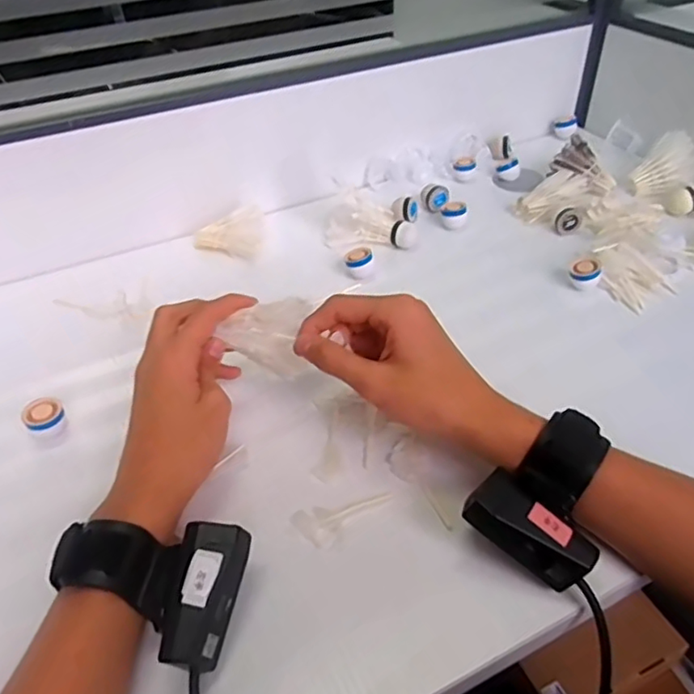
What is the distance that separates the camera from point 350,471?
40.0 cm

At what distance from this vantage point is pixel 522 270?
570 millimetres

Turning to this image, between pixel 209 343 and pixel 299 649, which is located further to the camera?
pixel 209 343

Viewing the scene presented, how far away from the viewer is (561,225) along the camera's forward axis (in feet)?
1.960

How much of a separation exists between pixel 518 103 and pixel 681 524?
2.014ft

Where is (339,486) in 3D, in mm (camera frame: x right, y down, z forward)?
(-5, 92, 391)

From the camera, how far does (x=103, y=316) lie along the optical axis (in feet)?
1.748

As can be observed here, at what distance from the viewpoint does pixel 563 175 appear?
64.0 cm

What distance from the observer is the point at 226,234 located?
59.2 centimetres

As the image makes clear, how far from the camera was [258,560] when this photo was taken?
0.355 m

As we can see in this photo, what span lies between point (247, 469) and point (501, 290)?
0.320 meters

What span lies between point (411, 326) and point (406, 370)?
0.027 metres

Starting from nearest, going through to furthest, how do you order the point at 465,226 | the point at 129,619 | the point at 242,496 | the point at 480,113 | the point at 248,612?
the point at 129,619 → the point at 248,612 → the point at 242,496 → the point at 465,226 → the point at 480,113

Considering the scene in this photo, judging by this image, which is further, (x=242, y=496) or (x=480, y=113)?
(x=480, y=113)

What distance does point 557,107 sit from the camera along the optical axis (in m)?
0.767

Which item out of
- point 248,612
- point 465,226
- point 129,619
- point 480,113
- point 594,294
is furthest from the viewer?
point 480,113

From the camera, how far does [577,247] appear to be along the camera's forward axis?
576 millimetres

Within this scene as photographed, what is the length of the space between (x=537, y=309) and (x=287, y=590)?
1.184 ft

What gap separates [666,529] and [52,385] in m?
0.444

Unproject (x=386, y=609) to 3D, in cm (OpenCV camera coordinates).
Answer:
(2.2, 14.8, 33.4)

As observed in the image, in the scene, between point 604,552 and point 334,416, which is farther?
point 334,416

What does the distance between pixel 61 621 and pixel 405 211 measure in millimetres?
478

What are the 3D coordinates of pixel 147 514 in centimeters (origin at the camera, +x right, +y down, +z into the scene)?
(-11.1, 9.4, 33.2)
